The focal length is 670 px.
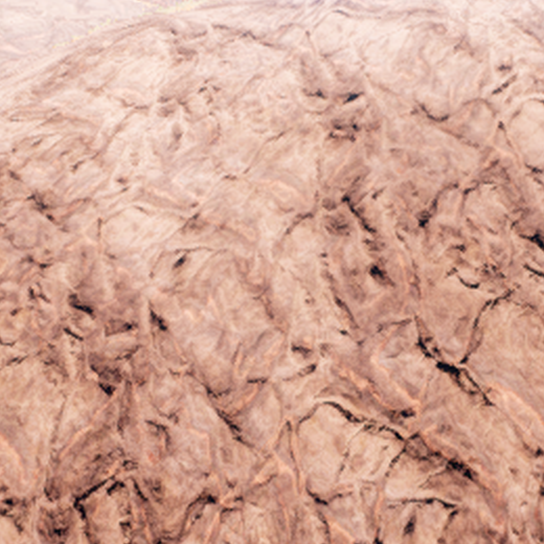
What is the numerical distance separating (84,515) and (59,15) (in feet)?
160

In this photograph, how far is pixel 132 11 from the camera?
5012cm

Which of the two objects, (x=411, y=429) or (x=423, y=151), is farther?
(x=423, y=151)

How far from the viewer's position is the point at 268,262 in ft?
22.2

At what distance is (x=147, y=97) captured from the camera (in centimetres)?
935

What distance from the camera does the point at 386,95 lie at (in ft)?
27.3

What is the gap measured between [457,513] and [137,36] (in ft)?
28.7

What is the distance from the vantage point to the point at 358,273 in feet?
21.5

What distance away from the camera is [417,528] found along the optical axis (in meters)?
4.90

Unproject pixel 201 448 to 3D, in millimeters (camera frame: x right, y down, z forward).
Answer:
(-572, 1461, 5345)

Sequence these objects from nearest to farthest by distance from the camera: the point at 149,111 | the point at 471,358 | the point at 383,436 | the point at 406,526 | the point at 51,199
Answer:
the point at 406,526 → the point at 383,436 → the point at 471,358 → the point at 51,199 → the point at 149,111

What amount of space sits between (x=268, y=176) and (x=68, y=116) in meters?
3.25

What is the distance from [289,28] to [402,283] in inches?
195

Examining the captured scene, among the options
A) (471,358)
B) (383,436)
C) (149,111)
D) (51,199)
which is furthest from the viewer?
(149,111)

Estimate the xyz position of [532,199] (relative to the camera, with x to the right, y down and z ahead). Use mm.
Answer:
(2652, -698, 6931)

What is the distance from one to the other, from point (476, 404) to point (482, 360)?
447 millimetres

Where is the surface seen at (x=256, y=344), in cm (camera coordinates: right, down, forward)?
(-14, 68, 608)

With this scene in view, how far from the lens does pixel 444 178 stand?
725cm

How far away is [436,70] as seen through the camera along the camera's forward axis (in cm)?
843

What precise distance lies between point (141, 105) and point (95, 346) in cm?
418

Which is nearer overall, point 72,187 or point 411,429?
point 411,429

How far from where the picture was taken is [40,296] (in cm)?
662

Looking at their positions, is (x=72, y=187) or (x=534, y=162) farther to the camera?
(x=72, y=187)
